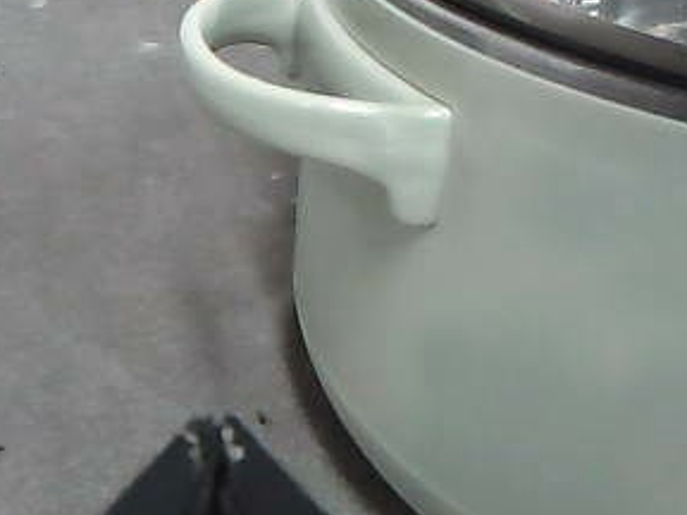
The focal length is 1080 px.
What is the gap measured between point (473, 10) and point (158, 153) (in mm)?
251

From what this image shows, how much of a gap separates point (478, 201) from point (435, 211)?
11 millimetres

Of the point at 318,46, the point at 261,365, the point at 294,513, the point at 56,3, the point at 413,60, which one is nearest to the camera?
the point at 294,513

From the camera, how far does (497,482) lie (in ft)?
0.766

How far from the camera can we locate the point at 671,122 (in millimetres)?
172

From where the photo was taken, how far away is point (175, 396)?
1.029ft

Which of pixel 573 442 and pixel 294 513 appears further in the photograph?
pixel 573 442

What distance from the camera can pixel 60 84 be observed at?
0.474 metres

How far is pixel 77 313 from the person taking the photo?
34.2 cm

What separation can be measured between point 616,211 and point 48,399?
0.187m

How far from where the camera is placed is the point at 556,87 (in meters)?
0.181

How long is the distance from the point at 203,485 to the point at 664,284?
0.105 m

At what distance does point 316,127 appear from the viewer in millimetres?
199

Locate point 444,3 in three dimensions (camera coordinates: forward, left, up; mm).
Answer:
(198, -18, 46)

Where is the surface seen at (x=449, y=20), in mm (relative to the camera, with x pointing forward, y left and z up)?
(196, -19, 42)

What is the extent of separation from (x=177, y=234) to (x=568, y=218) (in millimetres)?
213

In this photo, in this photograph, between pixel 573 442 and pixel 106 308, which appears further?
pixel 106 308

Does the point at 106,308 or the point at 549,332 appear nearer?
the point at 549,332

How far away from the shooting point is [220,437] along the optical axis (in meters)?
0.123

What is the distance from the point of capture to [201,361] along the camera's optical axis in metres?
0.327

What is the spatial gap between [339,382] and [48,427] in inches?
3.49

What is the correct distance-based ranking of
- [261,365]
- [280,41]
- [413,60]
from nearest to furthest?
[413,60], [280,41], [261,365]

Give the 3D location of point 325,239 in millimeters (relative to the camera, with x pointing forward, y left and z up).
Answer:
(260, 4, 4)
